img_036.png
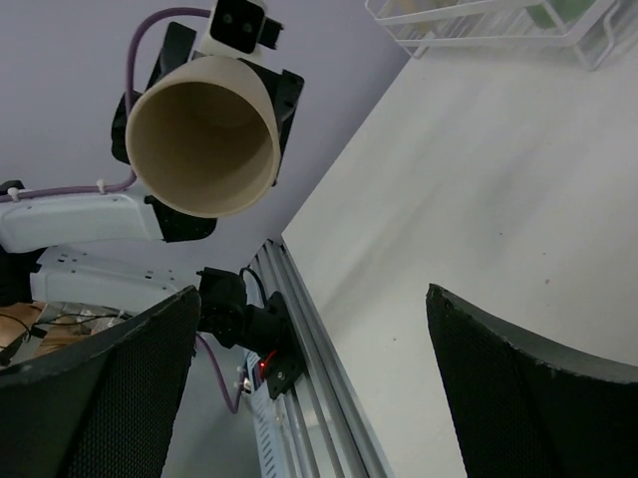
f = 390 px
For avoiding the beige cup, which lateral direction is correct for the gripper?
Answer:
right
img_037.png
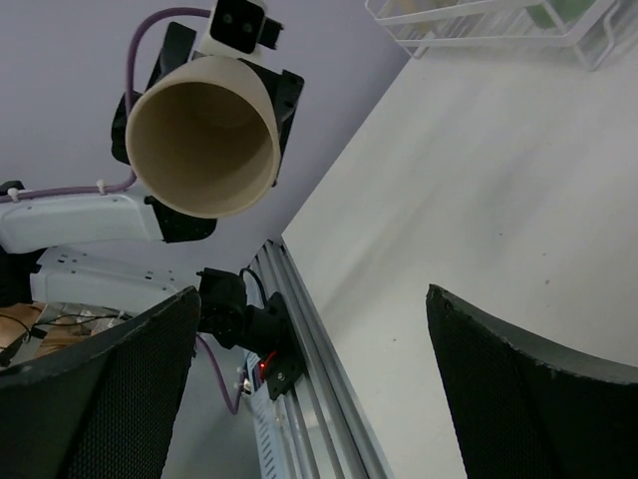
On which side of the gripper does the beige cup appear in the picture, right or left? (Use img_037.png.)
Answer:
left
